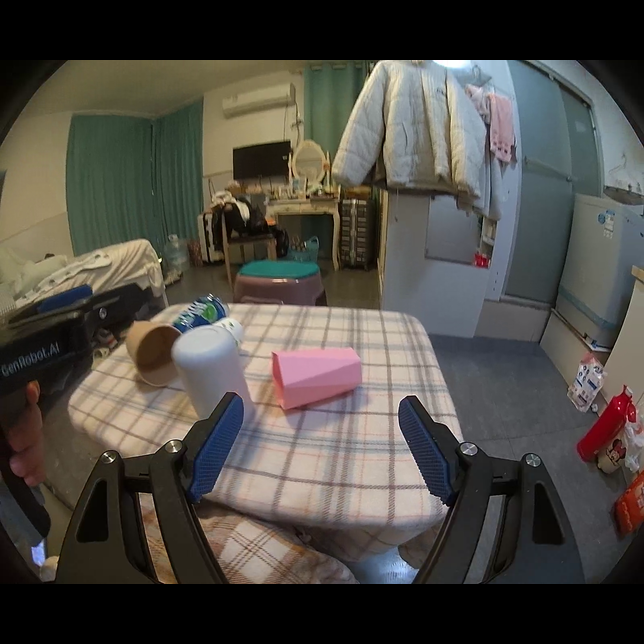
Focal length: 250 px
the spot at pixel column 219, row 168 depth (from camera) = 248cm
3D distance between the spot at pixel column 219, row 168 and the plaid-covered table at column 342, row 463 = 342cm
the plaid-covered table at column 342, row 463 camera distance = 22cm
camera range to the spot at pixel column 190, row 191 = 271cm
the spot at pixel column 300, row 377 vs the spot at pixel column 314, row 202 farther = The spot at pixel column 314, row 202
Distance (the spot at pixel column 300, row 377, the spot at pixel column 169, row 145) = 412cm
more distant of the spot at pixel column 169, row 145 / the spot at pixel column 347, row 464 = The spot at pixel column 169, row 145
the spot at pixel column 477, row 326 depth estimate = 132cm
